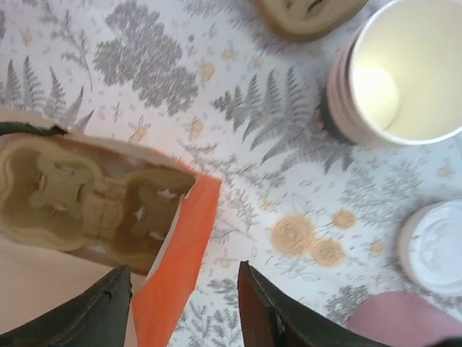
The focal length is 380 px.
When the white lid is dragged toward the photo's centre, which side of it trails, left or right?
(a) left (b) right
b

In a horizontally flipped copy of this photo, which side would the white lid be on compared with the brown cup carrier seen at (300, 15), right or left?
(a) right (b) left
b

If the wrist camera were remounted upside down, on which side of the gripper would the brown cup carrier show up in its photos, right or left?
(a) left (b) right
a

